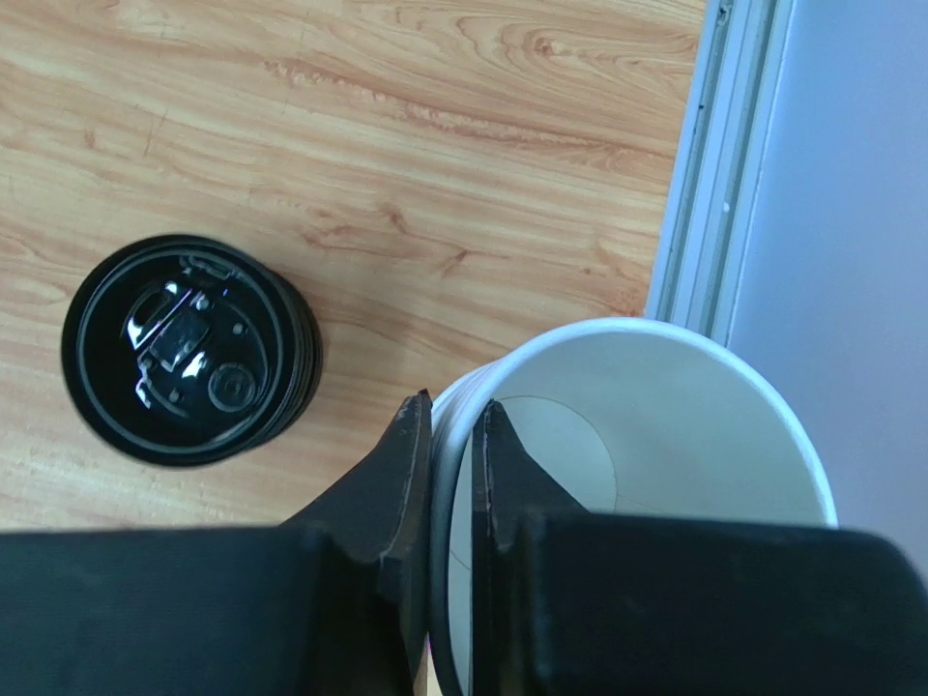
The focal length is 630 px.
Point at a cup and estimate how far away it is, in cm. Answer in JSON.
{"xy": [652, 421], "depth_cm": 17.3}
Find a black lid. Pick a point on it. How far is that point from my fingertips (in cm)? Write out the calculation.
Where the fingertips would meet: at (446, 417), depth ≈ 14.9 cm
Black lid: at (192, 351), depth ≈ 25.6 cm
Forward = object depth - fingertip depth = 25.6 - 14.9 = 10.7 cm
Right of the fingertips ≈ -10.5 cm
Down from the fingertips ≈ -1.5 cm
Straight-line distance = sqrt(forward^2 + right^2 + down^2) = sqrt(10.7^2 + (-10.5)^2 + (-1.5)^2) = 15.1 cm
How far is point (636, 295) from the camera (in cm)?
33.3
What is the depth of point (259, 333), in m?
0.252
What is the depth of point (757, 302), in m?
0.353
